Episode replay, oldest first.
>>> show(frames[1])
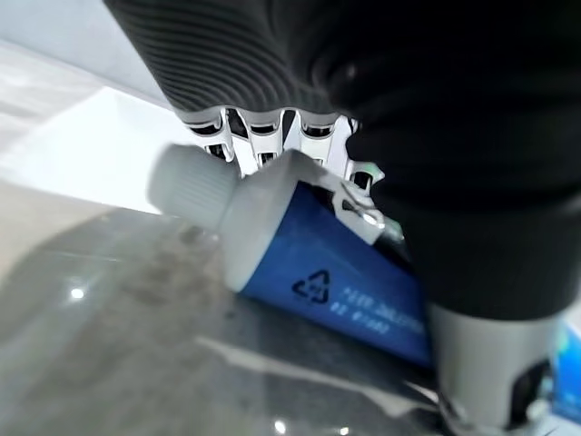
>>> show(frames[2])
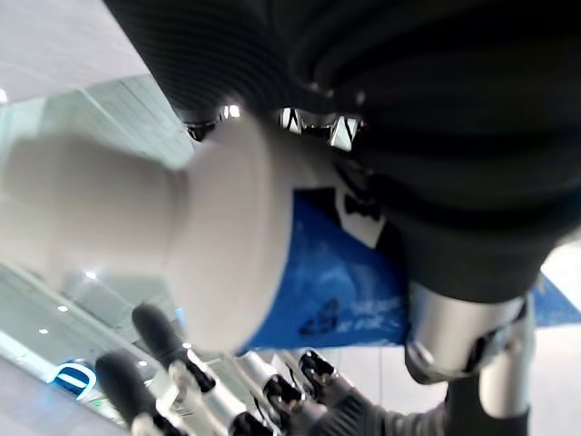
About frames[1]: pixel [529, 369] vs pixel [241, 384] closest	Pixel [529, 369]
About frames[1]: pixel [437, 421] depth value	4.6 inches
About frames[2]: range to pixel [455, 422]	4.4 inches
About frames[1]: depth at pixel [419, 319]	4.0 inches
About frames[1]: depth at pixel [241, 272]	3.7 inches
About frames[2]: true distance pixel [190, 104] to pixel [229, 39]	1.2 inches
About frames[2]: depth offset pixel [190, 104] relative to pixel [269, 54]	0.8 inches
